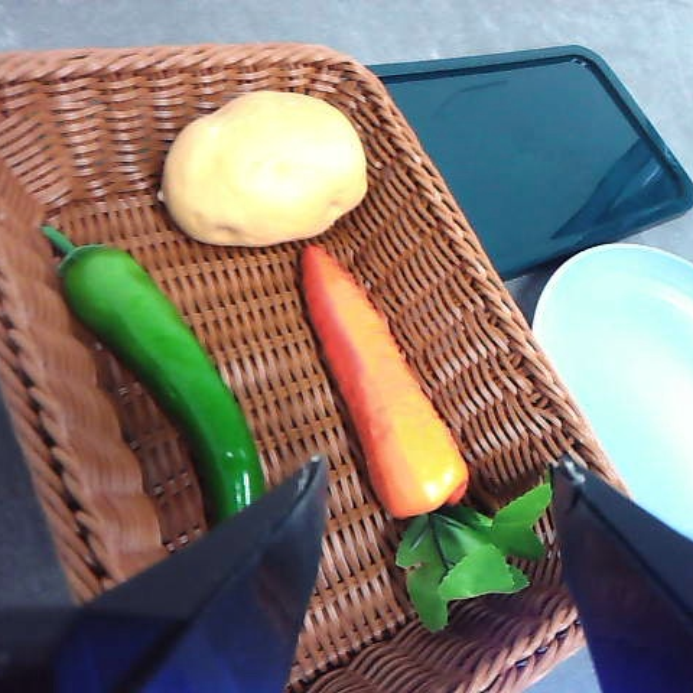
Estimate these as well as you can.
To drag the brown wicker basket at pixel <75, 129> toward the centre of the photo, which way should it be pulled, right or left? Right.
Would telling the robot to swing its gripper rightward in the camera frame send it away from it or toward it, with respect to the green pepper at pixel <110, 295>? Away from it.
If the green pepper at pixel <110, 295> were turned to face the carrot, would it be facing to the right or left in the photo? Right.
